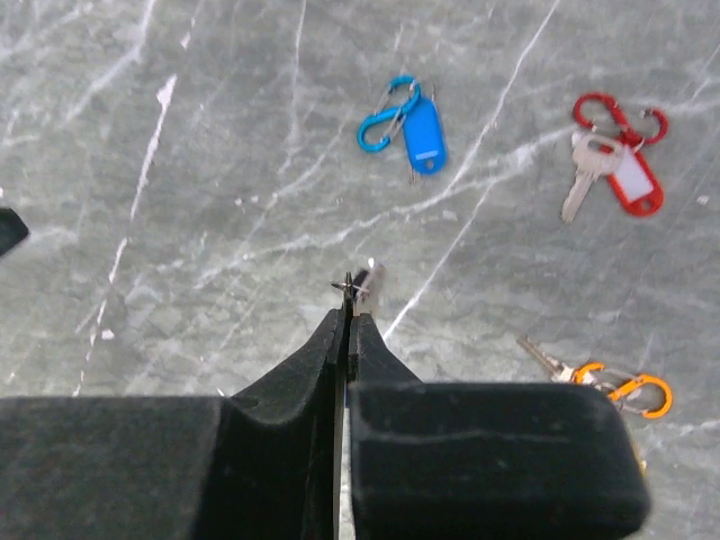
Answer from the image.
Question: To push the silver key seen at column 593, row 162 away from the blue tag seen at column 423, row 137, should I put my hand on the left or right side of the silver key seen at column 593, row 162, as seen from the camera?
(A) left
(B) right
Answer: A

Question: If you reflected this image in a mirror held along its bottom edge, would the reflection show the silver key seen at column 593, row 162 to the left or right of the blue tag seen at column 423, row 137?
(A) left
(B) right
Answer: B

